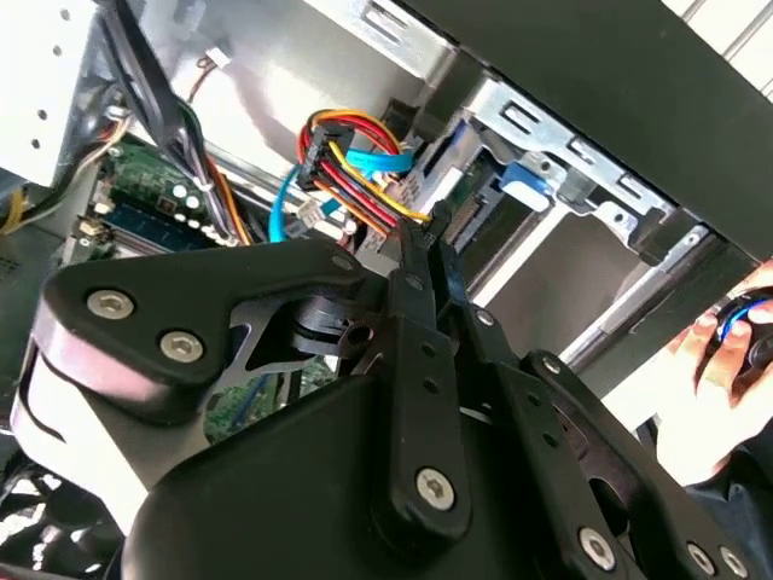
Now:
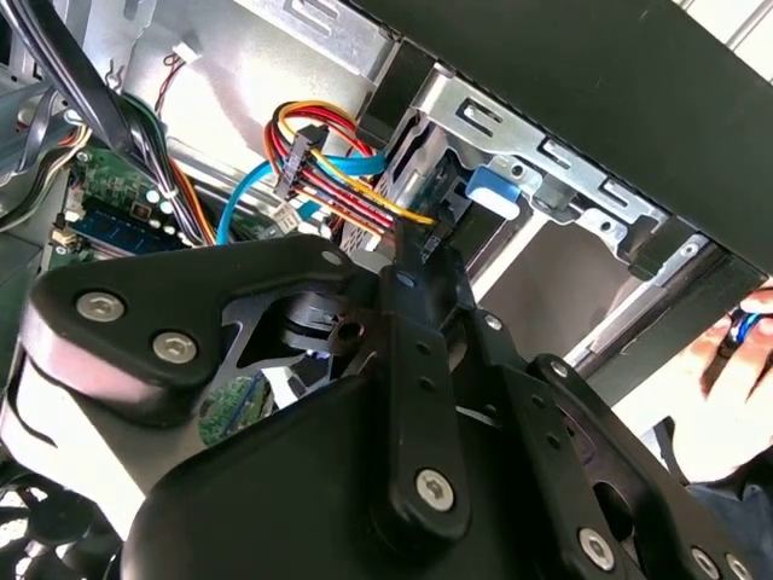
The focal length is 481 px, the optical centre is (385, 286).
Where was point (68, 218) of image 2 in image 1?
[97, 209]
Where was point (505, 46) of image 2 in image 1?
[546, 57]
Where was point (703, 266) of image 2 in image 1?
[704, 253]
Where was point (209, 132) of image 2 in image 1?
[235, 132]
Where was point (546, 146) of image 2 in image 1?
[574, 144]
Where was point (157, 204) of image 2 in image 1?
[183, 199]
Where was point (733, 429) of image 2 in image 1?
[718, 423]
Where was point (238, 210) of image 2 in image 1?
[259, 207]
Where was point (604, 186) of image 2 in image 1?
[621, 181]
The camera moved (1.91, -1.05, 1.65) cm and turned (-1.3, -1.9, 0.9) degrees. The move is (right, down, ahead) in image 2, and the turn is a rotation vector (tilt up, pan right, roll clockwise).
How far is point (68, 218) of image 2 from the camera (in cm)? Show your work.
Match in image 1: (97, 209)
Lens distortion: small
With the camera's turn undone = (97, 209) rotated by (1.3, 1.9, -0.9) degrees = (116, 204)
Parallax in x = 116 − 68 = 48 px
Pixels from centre = 116 − 385 = -269 px
Depth = (focal length × move right − pixels from centre × move ahead) / parallax = (481 × 1.91 − (-269) × 1.65) / 48 = (918.71 − (-443.85)) / 48 = 1362.56 / 48 = 28.4 cm
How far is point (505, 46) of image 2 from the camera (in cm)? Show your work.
Match in image 1: (546, 57)
Lens distortion: small
With the camera's turn undone = (546, 57) rotated by (1.3, 1.9, -0.9) degrees = (562, 38)
Parallax in x = 562 − 505 = 57 px
Pixels from centre = 562 − 385 = 177 px
Depth = (focal length × move right − pixels from centre × move ahead) / parallax = (481 × 1.91 − 177 × 1.65) / 57 = (918.71 − 292.05) / 57 = 626.66 / 57 = 11.0 cm
